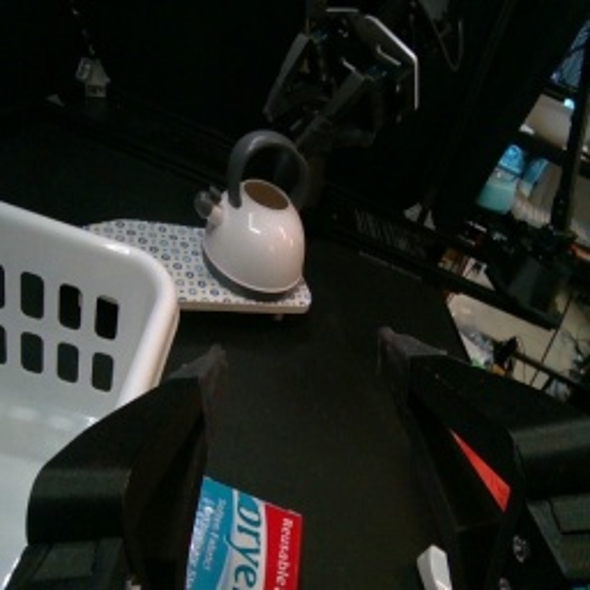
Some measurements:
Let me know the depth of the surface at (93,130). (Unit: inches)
24.1 inches
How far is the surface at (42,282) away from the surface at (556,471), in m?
0.281 meters
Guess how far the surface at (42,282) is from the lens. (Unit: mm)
240 millimeters
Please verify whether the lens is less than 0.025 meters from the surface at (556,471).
no
